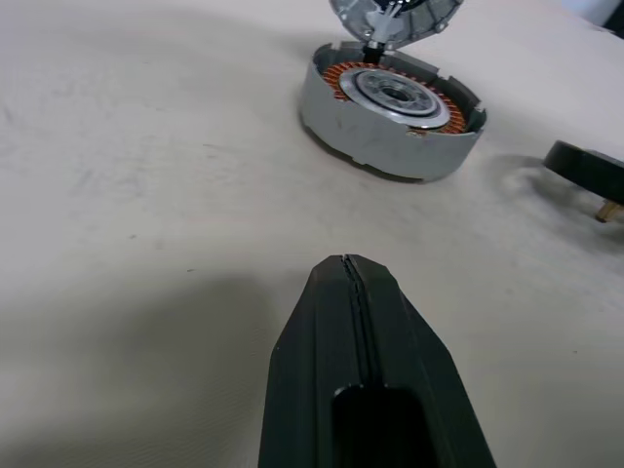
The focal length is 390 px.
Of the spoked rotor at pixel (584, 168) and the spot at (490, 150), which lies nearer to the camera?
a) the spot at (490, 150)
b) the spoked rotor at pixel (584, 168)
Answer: b
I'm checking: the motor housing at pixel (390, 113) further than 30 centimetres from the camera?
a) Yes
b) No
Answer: b
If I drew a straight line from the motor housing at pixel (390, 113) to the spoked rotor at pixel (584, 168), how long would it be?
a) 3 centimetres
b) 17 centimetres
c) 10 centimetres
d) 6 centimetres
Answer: c
